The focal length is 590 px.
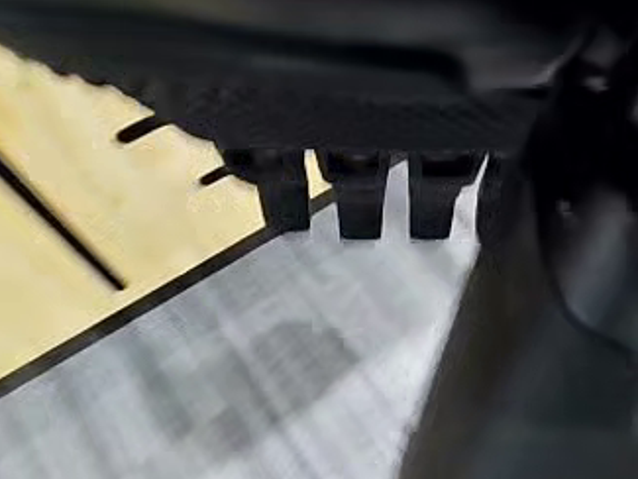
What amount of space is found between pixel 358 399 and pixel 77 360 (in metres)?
0.347

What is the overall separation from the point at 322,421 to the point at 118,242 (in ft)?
0.950

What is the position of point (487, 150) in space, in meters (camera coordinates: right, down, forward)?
(0.019, -0.010, 0.069)

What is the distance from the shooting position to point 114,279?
646 millimetres

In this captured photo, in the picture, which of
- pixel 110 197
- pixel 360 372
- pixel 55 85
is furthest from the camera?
pixel 360 372

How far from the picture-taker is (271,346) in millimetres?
737

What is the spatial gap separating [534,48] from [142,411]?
0.735 m

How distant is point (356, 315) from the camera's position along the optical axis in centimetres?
74.3

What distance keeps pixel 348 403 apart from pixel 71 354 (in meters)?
0.345

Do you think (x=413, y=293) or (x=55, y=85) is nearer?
(x=55, y=85)

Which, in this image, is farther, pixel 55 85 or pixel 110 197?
pixel 110 197

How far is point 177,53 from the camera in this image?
57 mm

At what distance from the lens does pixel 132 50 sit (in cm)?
5.8

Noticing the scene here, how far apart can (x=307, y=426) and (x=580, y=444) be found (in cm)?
65.2

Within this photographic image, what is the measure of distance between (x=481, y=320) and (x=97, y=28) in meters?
0.044

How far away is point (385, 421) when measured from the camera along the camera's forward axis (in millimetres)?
667

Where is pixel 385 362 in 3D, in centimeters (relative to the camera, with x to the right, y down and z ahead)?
(8.1, 14.8, 70.5)

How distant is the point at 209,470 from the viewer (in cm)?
66.6

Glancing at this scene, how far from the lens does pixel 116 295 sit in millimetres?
668

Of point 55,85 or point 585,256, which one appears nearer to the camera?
point 585,256

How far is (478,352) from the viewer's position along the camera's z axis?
6.2cm

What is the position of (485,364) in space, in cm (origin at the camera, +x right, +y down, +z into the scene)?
(1.8, 1.3, 6.0)

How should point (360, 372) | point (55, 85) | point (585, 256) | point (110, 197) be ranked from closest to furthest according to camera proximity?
point (585, 256) → point (55, 85) → point (110, 197) → point (360, 372)
